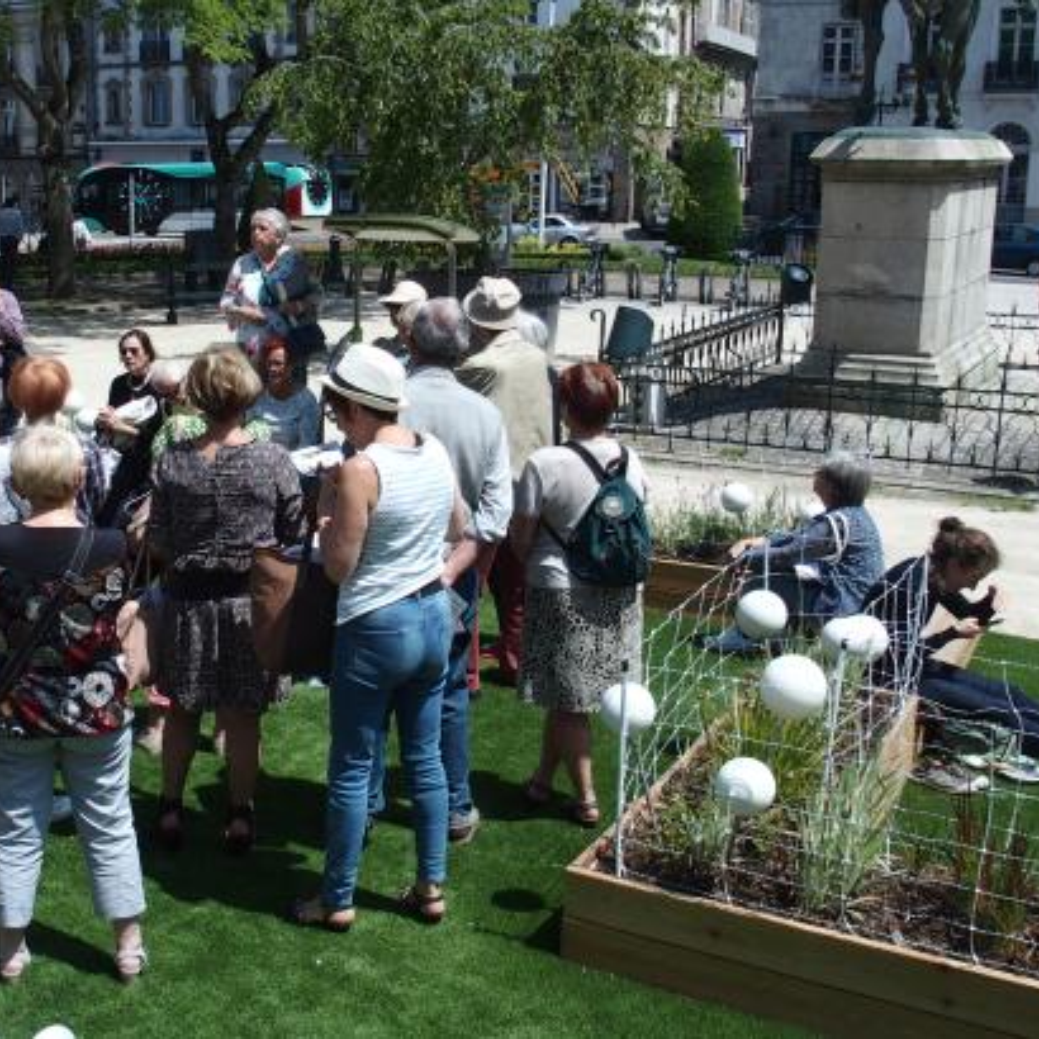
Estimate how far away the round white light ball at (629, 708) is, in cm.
501.2
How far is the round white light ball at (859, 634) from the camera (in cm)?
530.5
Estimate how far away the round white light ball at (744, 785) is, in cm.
456.2
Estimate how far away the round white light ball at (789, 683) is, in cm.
466.4
